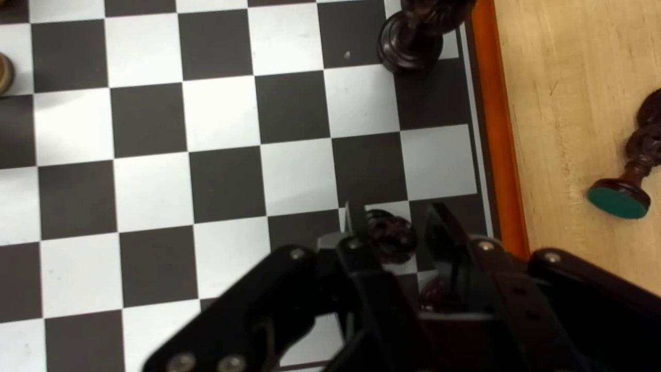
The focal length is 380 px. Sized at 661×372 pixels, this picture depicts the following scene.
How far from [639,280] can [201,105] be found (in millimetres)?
288

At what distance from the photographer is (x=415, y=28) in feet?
0.583

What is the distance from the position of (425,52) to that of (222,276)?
6.50 inches

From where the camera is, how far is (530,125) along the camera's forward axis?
0.242 meters

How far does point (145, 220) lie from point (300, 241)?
85 mm

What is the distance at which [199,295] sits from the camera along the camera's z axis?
20.4cm

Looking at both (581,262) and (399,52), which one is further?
(399,52)

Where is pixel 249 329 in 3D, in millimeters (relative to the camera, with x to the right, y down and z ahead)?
(-19, 33, 87)

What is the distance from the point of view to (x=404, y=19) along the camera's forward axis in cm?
19.3

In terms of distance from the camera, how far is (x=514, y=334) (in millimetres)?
80

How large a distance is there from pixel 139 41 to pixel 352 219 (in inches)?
6.39

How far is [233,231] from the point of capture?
0.207m

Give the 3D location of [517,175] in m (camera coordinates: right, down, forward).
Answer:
(0.111, -0.006, 0.225)

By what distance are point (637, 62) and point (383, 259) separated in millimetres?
229

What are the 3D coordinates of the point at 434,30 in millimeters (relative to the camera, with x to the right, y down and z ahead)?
(48, -72, 175)

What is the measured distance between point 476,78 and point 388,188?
0.274ft

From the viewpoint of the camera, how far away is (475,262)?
4.62 inches

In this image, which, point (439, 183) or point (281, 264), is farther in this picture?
point (439, 183)

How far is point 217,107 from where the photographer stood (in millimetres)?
212

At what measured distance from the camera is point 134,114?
0.209m
